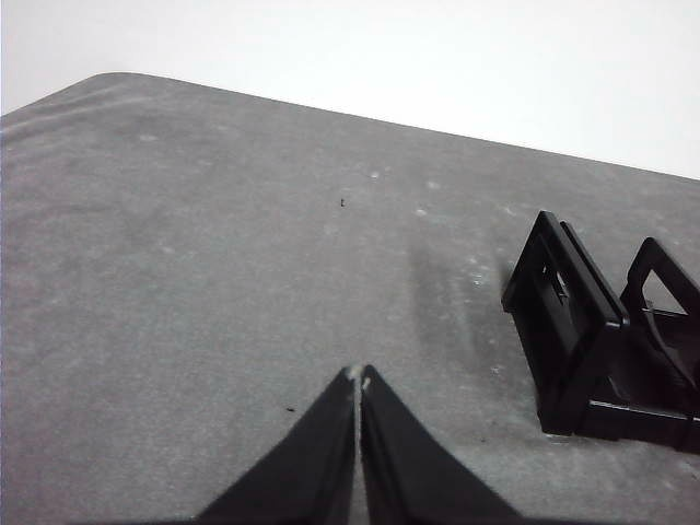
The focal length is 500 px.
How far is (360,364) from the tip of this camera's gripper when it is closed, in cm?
17.3

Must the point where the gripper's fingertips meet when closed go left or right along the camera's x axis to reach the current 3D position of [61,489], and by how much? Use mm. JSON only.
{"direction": "left", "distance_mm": 123}

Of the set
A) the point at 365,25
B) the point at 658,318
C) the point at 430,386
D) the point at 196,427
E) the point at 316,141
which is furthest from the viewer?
the point at 365,25

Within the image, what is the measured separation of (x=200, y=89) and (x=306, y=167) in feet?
0.857

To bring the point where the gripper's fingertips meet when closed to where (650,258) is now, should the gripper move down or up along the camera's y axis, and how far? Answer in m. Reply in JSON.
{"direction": "up", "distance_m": 0.033}

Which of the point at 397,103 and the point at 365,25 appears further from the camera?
the point at 397,103

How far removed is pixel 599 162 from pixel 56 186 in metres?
0.657

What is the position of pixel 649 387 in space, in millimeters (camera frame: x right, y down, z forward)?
(183, 79, 315)

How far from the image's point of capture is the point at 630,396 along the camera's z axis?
30.7cm

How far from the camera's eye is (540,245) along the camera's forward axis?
0.326 meters

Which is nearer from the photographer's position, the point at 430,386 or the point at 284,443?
the point at 284,443

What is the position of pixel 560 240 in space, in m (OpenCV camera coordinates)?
(0.122, -0.014, 0.300)

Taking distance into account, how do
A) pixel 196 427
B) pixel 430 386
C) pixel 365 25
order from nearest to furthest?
pixel 196 427 < pixel 430 386 < pixel 365 25

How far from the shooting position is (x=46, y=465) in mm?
212

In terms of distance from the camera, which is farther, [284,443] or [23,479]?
[23,479]

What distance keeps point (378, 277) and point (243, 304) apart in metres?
0.105

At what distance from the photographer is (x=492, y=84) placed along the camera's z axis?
2.170 ft

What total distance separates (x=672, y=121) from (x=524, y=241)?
14.85 inches

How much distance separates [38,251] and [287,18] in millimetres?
446

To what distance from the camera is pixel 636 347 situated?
0.344m

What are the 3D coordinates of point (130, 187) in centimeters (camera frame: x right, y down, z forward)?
(-19.3, -6.4, 42.3)

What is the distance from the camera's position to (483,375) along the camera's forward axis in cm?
30.4

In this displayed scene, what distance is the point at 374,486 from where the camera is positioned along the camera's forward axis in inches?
3.83

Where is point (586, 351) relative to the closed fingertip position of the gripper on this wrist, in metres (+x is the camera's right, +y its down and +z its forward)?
(0.112, 0.014, 0.123)

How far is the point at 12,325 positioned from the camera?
27.5 cm

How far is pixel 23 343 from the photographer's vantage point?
265 mm

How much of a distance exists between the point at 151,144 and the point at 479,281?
1.143 feet
